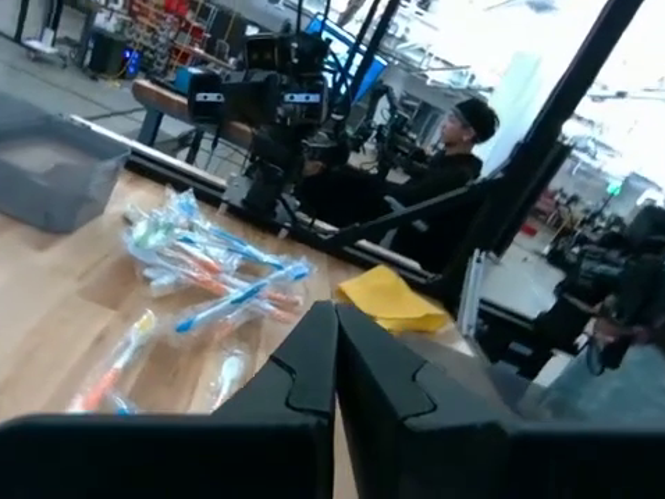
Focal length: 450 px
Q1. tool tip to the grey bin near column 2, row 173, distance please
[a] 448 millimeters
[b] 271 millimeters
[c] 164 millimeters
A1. a

